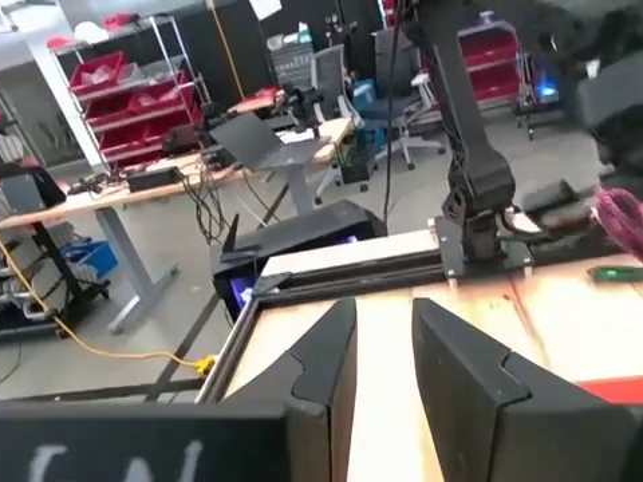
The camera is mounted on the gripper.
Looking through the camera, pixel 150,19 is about 4.5 metres away.
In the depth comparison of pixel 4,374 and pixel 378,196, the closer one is pixel 4,374.
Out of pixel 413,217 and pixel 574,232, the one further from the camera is pixel 413,217.
